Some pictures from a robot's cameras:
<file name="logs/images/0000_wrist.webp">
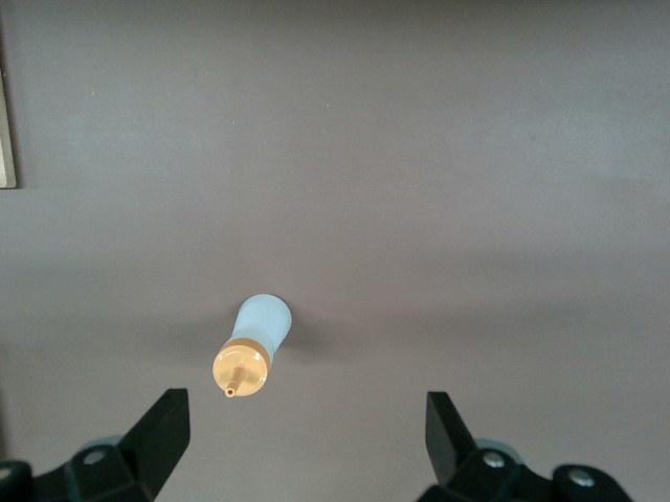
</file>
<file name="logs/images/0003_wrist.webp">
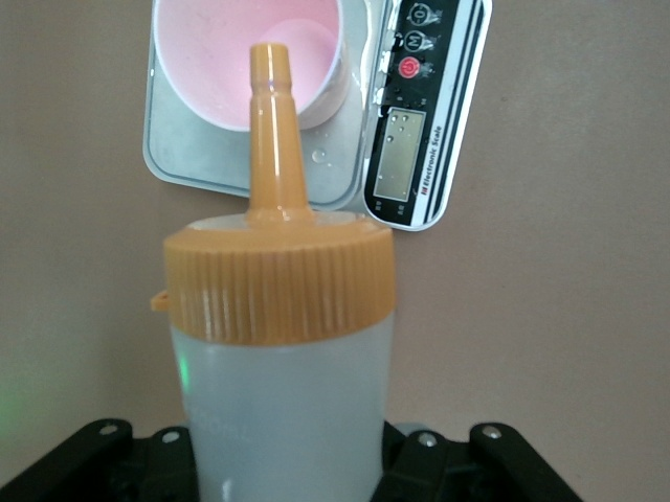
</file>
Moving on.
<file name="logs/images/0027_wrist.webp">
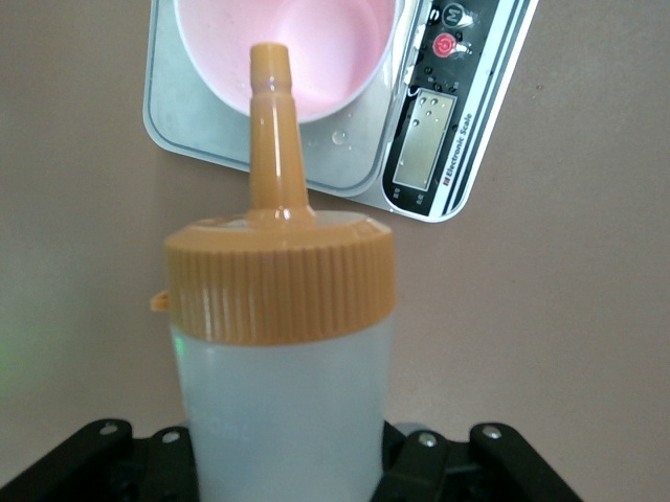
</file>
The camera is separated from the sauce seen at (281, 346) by 0.071m.
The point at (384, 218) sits 0.270m from the camera.
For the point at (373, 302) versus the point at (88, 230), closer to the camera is the point at (373, 302).
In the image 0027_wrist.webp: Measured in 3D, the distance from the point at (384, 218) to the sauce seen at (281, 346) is 0.207m.
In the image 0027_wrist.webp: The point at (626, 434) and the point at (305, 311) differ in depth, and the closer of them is the point at (305, 311).
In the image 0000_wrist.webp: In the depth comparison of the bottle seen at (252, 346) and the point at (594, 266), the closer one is the bottle seen at (252, 346).
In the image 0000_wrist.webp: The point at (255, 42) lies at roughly 0.483m from the camera.
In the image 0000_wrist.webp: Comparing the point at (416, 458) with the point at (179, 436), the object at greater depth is the point at (416, 458).
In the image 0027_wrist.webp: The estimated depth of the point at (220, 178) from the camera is 0.282m.
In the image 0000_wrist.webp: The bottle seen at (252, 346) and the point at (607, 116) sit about 0.505m from each other.
